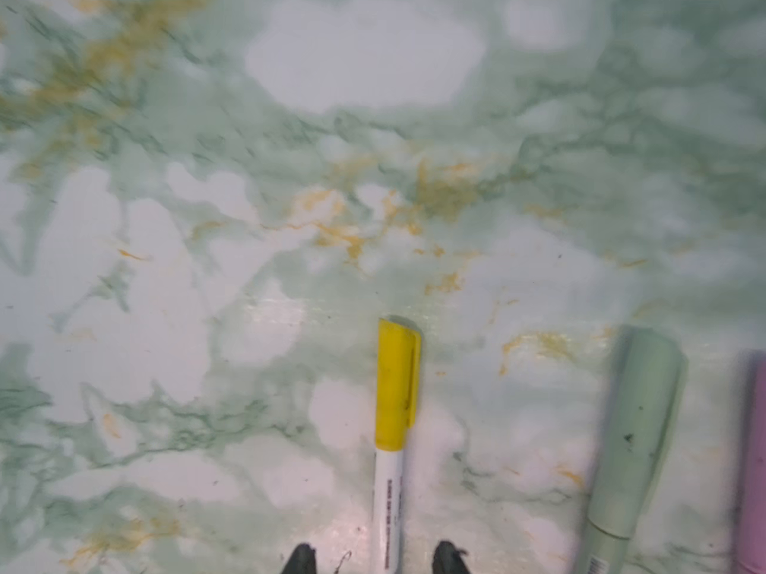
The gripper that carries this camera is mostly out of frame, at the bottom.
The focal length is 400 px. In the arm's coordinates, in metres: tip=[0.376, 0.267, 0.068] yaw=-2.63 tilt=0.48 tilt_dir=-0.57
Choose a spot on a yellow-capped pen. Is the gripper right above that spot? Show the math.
Yellow-capped pen: pixel (390, 484)
Spot straight below the gripper: (395, 484)
Offset right in the image ≈ -0.002 m
Offset up in the image ≈ 0.000 m
Image right, in the arm's axes = (cos(yaw), sin(yaw)) = (cos(-2.63), sin(-2.63)) = (-0.872, -0.490)
Image up, in the arm's axes = (-sin(yaw), cos(yaw)) = (0.490, -0.872)
Move = offset right * image right + offset up * image up = -0.002 * (-0.872, -0.490) + 0.000 * (0.490, -0.872) = (0.002, 0.001) m
Goal = tip + move = (0.376, 0.267) + (0.002, 0.001) = (0.378, 0.268) m
Length of the move = sqrt(0.002^2 + 0.001^2) = 0.002 m
Lined up (within 0.02 m)? 0.002 < 0.02, so yes
